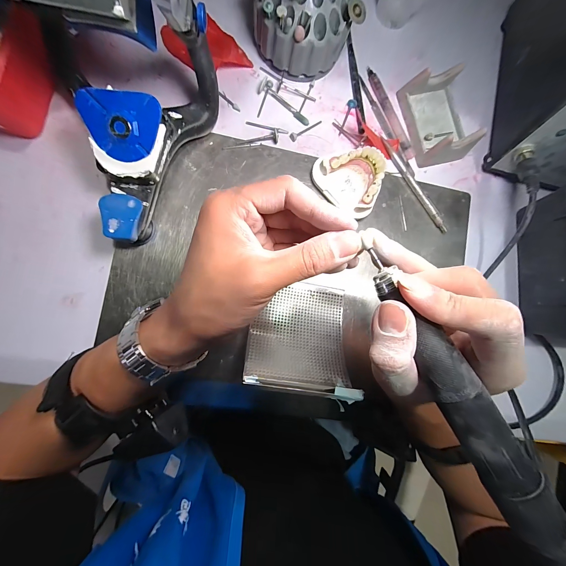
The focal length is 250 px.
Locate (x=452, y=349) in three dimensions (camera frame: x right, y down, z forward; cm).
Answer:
(8.7, 3.4, 12.7)

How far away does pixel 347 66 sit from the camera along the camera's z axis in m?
0.306

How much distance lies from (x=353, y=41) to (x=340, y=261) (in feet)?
1.065

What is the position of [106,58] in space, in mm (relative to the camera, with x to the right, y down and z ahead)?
(-187, -239, 266)

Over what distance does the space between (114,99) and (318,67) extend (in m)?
0.217

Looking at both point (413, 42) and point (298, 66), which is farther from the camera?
point (413, 42)

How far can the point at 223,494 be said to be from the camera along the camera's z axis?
0.778 feet

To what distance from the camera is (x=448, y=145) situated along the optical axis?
0.910 ft

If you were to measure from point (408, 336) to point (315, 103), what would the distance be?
29.6 cm

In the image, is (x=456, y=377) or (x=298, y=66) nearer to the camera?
(x=456, y=377)

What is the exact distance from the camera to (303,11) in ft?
0.775

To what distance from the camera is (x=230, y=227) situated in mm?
140

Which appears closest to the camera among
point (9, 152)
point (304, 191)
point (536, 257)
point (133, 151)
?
point (304, 191)

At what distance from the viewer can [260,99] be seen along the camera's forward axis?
28.9 cm

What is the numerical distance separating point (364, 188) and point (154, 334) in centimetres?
25.7

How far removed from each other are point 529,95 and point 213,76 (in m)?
0.341

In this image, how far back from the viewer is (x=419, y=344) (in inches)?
5.13

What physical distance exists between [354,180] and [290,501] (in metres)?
0.408

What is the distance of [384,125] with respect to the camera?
0.308 m

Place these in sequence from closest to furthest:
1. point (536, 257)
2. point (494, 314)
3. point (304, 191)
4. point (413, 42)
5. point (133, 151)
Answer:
point (494, 314) → point (304, 191) → point (133, 151) → point (536, 257) → point (413, 42)

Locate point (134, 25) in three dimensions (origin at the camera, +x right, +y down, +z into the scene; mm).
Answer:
(-108, -188, 182)

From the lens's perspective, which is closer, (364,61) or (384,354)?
(384,354)

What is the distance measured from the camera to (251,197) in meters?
0.140
